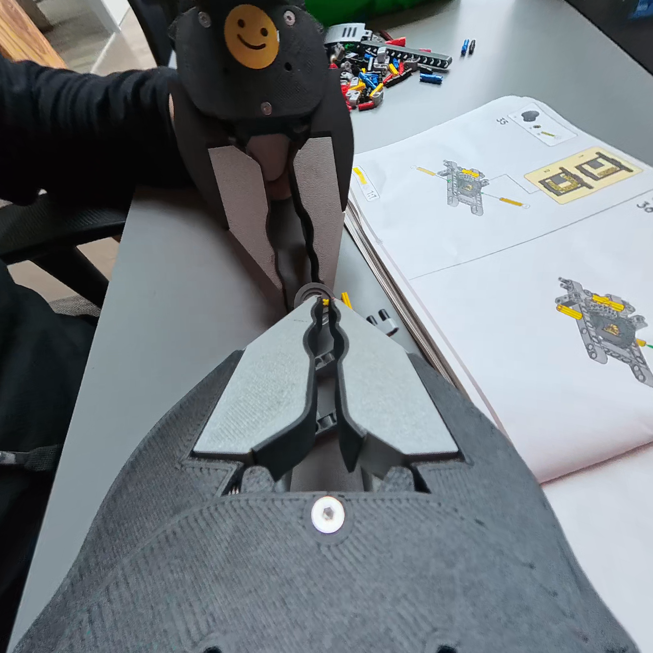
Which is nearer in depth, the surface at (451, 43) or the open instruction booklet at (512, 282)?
The open instruction booklet at (512, 282)
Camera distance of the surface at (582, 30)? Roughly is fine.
28 centimeters
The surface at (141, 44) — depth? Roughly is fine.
270 centimeters
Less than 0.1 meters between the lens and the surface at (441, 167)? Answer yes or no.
No
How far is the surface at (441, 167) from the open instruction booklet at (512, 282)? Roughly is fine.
12 centimeters
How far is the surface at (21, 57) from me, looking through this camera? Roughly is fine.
56 centimeters
